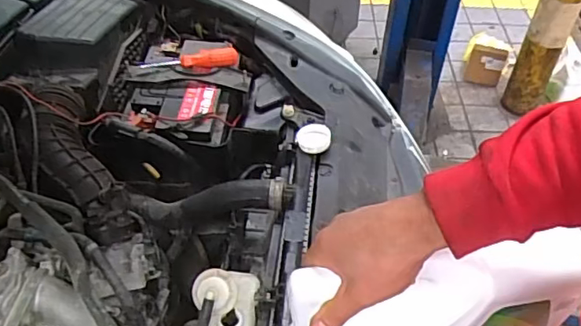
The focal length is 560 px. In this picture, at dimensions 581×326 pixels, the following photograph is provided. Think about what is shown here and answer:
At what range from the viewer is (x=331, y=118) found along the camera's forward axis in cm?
89.5

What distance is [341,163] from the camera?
2.810 feet

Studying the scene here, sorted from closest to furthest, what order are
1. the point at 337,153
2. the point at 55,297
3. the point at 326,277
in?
the point at 326,277 → the point at 55,297 → the point at 337,153

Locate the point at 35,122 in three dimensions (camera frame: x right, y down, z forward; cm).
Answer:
(-35.0, -5.5, 76.9)

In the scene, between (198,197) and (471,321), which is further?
(198,197)

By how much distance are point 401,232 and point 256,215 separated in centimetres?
47.1

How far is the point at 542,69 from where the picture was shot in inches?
81.64

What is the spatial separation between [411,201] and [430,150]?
167.3 centimetres

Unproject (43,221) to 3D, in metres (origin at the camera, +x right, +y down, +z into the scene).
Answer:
(-0.288, 0.068, 0.654)

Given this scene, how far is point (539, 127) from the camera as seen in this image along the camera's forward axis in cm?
41.2

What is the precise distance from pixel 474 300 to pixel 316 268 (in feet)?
0.47

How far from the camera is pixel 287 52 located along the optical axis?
3.253 feet

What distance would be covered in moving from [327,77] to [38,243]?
0.53m

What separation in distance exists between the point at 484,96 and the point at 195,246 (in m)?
1.62

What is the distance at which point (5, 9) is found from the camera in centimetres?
93.1

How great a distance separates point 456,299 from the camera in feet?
1.62

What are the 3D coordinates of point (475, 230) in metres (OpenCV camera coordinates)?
(0.137, 0.050, 0.414)

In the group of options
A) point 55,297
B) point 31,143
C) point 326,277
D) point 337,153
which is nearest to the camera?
point 326,277

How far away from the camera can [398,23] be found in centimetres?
202.7

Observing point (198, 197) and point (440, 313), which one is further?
point (198, 197)

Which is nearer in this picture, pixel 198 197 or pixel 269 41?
pixel 198 197

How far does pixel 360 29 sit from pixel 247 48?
5.560 ft

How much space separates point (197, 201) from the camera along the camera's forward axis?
0.79 m
